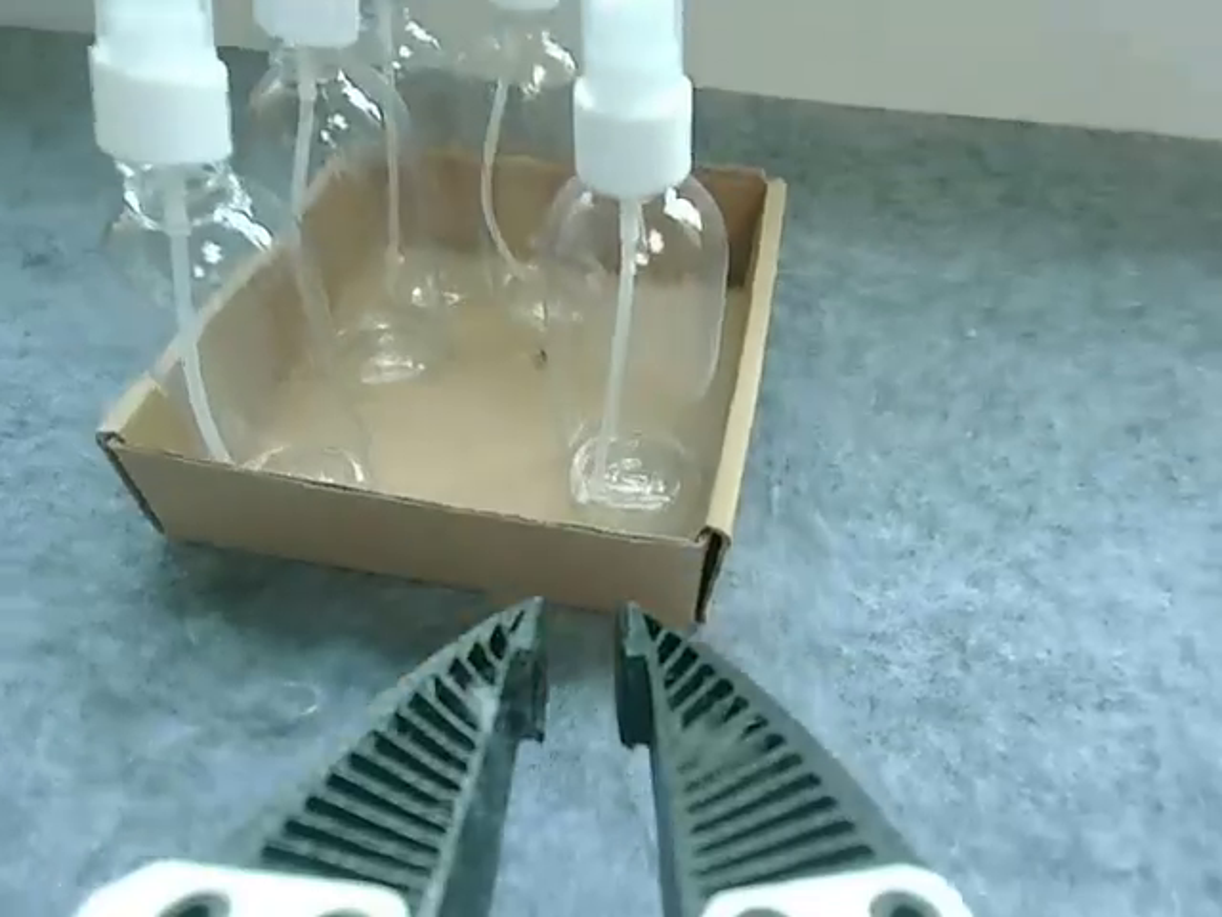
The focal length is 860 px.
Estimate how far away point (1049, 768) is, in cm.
19.3
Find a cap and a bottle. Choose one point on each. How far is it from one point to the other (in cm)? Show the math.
Cap: at (159, 77), depth: about 15.1 cm
Bottle: at (634, 253), depth: about 18.2 cm
Offset across the image: about 8.6 cm
Depth offset = 18.2 - 15.1 = 3.1 cm
Total distance = sqrt(offset across the image^2 + depth offset^2) = sqrt(8.6^2 + 3.1^2) = 9.1 cm
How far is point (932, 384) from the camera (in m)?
0.279
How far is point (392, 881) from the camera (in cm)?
7.8
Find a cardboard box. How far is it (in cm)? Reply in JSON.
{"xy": [485, 539], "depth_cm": 19.9}
